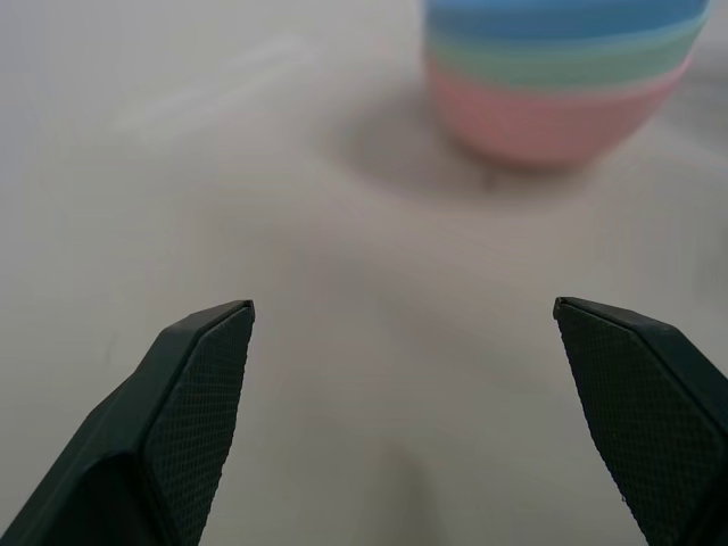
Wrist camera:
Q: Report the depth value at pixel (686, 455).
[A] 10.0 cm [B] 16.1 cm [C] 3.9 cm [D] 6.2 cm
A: [D]
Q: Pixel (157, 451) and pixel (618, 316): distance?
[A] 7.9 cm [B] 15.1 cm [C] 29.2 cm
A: [A]
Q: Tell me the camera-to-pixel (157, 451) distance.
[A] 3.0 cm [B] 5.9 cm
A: [B]
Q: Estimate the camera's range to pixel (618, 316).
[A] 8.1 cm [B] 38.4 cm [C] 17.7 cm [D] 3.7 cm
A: [A]
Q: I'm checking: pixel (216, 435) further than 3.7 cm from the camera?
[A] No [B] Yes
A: [B]
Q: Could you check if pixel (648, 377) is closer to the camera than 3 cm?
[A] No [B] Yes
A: [A]
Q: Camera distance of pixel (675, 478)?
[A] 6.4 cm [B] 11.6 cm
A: [A]
